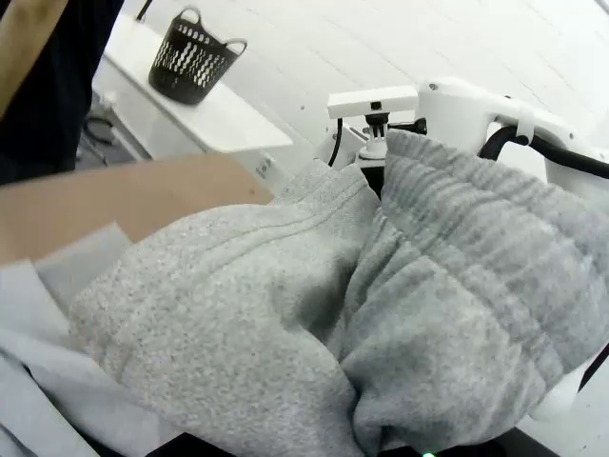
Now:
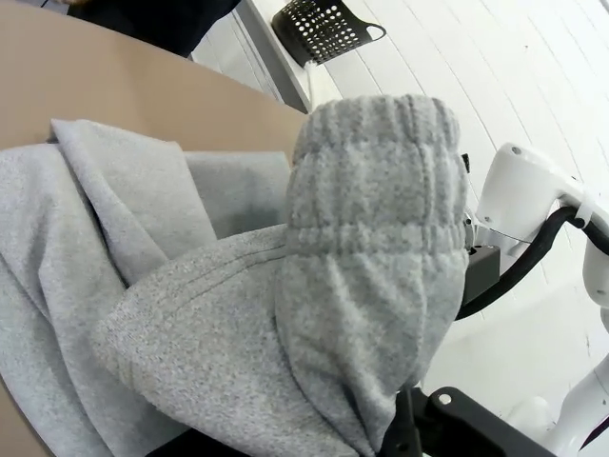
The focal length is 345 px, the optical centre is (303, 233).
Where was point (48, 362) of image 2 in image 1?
out of view
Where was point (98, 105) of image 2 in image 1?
out of view
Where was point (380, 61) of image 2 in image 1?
[283, 56]
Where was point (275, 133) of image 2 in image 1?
[141, 195]
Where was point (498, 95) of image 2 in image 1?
[406, 39]
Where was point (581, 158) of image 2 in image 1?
[513, 62]
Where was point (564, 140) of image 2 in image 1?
[489, 52]
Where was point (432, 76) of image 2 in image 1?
[336, 49]
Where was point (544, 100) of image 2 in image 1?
[453, 23]
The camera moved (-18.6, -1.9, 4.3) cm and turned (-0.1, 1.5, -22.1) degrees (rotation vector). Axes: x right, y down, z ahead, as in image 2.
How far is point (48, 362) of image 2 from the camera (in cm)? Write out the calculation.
Match in image 1: out of view, so can't triangulate
Estimated depth: about 11.1 cm
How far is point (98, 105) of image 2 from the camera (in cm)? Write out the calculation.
Match in image 1: out of view, so can't triangulate
Estimated depth: about 19.3 cm
